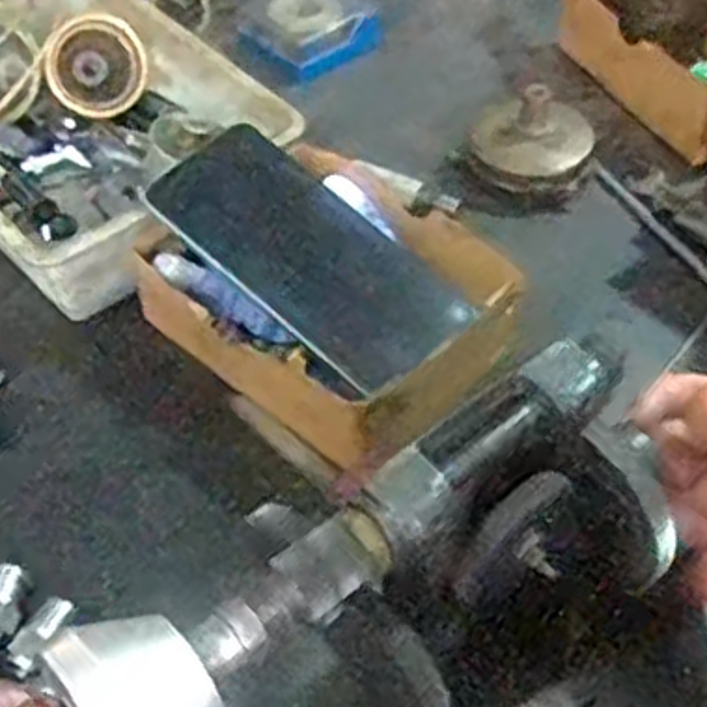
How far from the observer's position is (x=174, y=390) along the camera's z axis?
1.794 ft

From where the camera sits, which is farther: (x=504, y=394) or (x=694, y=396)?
(x=694, y=396)

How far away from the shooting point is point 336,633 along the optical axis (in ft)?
1.438

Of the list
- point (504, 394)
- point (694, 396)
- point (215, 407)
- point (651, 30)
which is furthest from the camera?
point (651, 30)

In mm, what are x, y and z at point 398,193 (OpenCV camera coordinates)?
(26, -94, 644)

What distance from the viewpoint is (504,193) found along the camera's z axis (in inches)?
25.61

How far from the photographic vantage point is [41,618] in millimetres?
459

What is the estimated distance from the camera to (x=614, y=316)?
0.608 metres

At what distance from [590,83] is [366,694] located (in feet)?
1.533

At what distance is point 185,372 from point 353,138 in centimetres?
23.8

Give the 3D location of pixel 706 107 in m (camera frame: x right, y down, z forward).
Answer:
(0.213, -0.149, 0.665)

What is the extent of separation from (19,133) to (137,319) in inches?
6.68

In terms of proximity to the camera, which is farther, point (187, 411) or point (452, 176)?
point (452, 176)

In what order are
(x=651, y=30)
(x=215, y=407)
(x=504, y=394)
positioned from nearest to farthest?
(x=504, y=394) → (x=215, y=407) → (x=651, y=30)

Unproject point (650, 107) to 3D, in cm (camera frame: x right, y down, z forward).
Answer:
(18.9, -15.7, 70.0)

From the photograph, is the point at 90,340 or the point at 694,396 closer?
the point at 694,396

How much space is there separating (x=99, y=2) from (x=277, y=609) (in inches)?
20.25

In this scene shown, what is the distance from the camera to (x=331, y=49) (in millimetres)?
720

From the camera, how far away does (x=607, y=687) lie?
453mm

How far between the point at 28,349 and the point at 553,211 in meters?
0.306

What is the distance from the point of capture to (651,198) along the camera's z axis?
64.9 cm

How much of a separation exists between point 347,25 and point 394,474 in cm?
48.9

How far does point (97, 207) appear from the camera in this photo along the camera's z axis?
2.077ft
